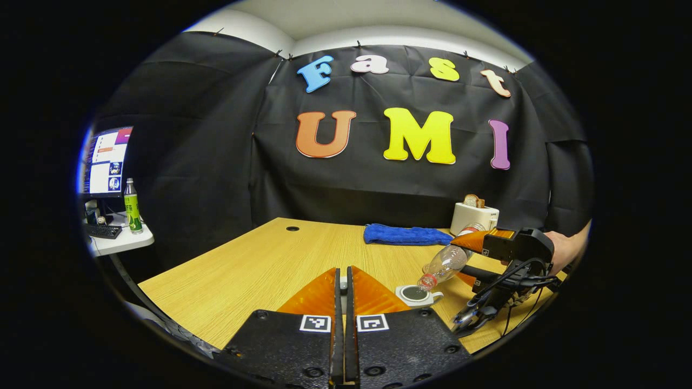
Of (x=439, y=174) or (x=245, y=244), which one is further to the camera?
(x=439, y=174)

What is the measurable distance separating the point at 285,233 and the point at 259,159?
0.508 metres

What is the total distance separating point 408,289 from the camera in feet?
0.742

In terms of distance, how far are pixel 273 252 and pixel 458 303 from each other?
1.590 feet

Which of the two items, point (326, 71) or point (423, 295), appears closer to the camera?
point (423, 295)

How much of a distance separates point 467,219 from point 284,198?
864 mm

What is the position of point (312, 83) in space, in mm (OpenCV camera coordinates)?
(-191, -787, 804)

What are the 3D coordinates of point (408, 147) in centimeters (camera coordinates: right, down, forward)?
(29.4, -27.1, 72.5)

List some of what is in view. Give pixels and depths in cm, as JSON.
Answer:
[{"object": "light wooden tabletop", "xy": [259, 270], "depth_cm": 33.1}, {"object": "folded blue cloth", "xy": [406, 235], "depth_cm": 61.2}]

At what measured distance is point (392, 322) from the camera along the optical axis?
60mm

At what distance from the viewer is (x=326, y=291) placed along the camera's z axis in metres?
0.104

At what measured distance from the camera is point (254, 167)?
82.6 cm

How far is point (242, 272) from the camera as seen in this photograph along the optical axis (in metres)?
0.304

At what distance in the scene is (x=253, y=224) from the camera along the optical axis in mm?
860

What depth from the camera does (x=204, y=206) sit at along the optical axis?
23.17 inches

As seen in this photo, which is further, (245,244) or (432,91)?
(432,91)

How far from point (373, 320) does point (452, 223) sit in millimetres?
770

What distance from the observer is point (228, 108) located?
594 mm
